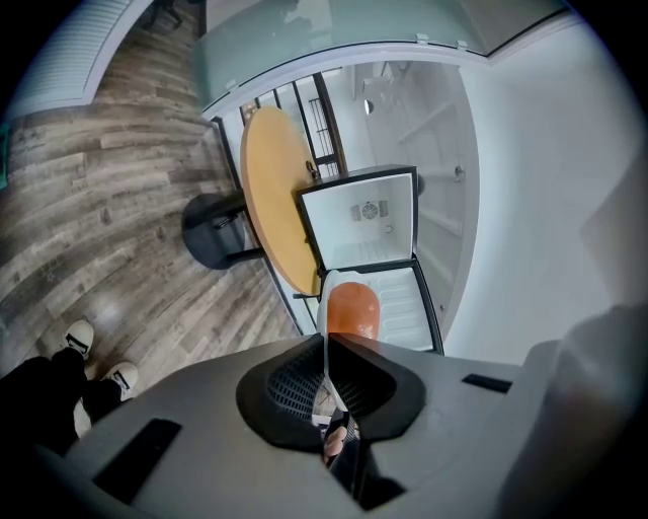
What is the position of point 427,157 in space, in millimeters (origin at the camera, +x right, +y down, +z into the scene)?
(2341, -2290, 2724)

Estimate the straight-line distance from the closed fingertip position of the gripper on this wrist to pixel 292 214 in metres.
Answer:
0.52

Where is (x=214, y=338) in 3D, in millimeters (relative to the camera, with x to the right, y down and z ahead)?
(-724, 525, 802)

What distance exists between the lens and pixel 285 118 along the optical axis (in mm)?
580

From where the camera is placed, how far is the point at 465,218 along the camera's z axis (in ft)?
7.80

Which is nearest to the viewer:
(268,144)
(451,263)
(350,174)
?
(268,144)

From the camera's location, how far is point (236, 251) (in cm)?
114.1

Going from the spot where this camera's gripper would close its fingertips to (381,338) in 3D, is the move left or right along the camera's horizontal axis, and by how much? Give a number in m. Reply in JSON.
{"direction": "right", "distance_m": 0.192}

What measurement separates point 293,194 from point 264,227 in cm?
28.2

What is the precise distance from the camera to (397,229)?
759 millimetres

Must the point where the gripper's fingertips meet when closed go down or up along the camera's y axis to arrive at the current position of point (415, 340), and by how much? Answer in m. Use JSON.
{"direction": "down", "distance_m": 0.230}

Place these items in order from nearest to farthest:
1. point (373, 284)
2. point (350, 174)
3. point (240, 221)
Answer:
point (350, 174) < point (373, 284) < point (240, 221)

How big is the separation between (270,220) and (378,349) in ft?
1.37

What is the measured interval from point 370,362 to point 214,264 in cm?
115.9

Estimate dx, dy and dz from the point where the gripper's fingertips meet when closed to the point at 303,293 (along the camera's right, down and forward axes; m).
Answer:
(-0.095, 0.088, 0.486)

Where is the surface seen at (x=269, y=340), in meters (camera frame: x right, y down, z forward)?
(-0.549, 0.819, 1.366)

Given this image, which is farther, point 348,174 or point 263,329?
point 263,329

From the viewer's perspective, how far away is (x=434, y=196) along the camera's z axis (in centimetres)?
299.3

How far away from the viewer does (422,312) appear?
490 mm

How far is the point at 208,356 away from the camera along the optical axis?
0.72m

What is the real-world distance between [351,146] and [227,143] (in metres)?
3.20

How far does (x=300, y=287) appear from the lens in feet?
1.82

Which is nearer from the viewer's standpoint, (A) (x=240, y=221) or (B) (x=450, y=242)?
(A) (x=240, y=221)

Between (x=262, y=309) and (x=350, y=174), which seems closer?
(x=350, y=174)

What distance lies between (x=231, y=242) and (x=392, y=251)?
1.14 m

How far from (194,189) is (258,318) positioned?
1.16m

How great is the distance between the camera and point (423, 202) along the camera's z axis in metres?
3.41
